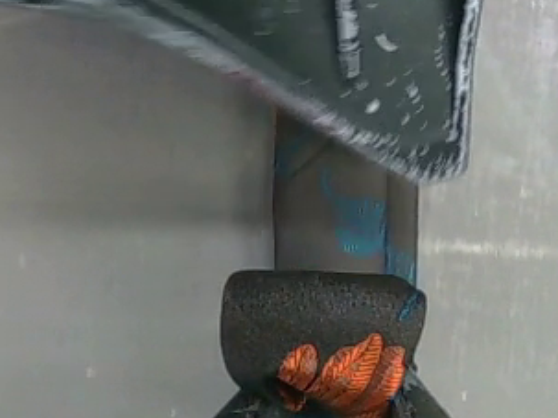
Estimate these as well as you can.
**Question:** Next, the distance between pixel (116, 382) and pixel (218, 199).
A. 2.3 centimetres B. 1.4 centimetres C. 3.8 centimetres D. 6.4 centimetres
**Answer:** D. 6.4 centimetres

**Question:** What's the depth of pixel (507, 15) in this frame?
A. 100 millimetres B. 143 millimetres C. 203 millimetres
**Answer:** C. 203 millimetres

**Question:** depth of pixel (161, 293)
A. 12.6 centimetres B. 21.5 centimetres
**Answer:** B. 21.5 centimetres

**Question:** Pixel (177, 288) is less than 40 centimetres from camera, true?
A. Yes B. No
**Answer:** A. Yes

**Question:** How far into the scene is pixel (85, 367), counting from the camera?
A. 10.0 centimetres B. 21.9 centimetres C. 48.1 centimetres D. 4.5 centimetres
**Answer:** B. 21.9 centimetres

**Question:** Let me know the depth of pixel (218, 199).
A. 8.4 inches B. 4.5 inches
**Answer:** A. 8.4 inches

